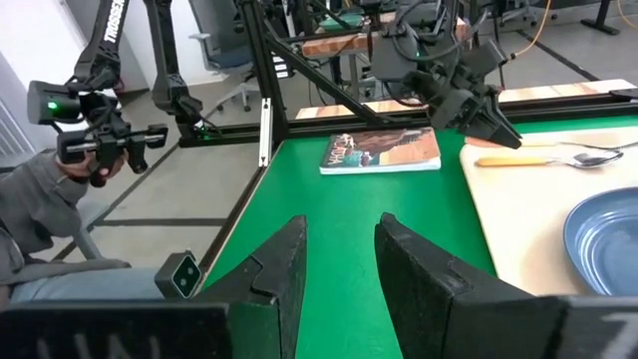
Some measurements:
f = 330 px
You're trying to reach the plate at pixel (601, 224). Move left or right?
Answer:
right
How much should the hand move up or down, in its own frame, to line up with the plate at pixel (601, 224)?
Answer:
down: 13 centimetres
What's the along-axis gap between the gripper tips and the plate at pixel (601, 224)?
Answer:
24 centimetres
